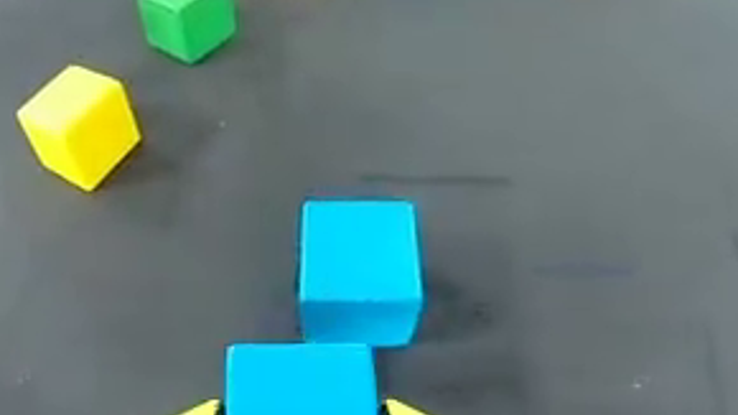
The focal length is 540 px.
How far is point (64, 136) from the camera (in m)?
0.164
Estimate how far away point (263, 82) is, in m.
0.218
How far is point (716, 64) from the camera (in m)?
0.231
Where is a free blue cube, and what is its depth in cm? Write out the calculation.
Position in the image: (362, 268)
Edges: (299, 273), (421, 273)
Size in the image = 421 − 299 = 122 px
Actual size ≈ 3.0 cm
Depth = focal length × actual size ÷ size in the image = 540 × 3.0 ÷ 122 = 13.3 cm
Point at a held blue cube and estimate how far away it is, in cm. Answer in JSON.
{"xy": [299, 406], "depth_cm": 9.8}
